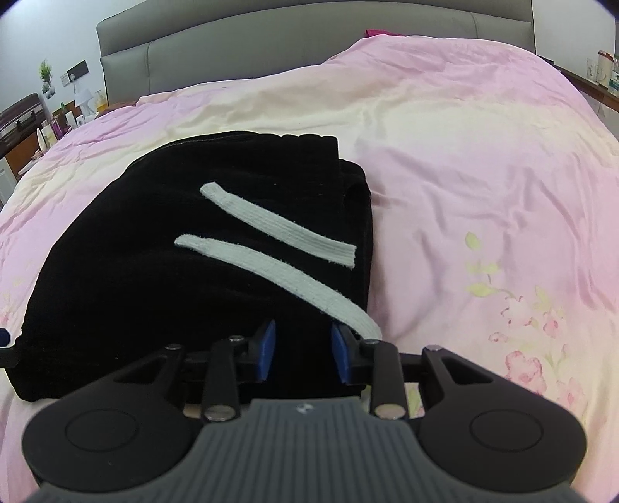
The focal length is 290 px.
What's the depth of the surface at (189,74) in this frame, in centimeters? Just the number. 84.3
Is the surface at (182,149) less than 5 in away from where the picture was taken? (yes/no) no
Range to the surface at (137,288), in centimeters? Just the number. 16.1
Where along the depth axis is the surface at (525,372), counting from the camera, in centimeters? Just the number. 13.5
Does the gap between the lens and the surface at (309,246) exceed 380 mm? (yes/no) no
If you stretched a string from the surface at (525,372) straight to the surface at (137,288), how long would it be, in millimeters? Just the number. 255
